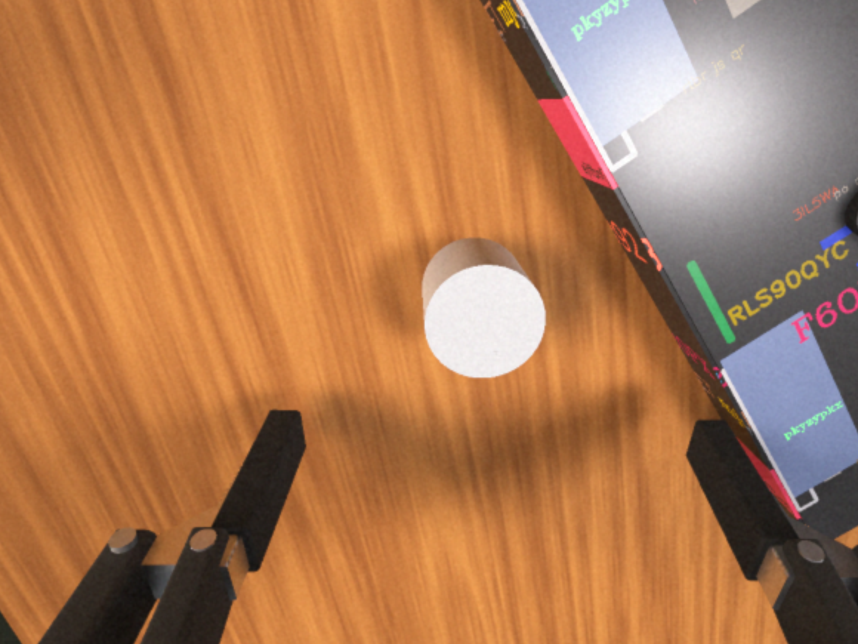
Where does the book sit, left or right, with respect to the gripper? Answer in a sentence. That's right.
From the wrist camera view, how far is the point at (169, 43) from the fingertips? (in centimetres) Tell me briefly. 11.8cm away.
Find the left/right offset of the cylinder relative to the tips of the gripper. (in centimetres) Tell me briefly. Roughly 0.5cm to the left for the cylinder.
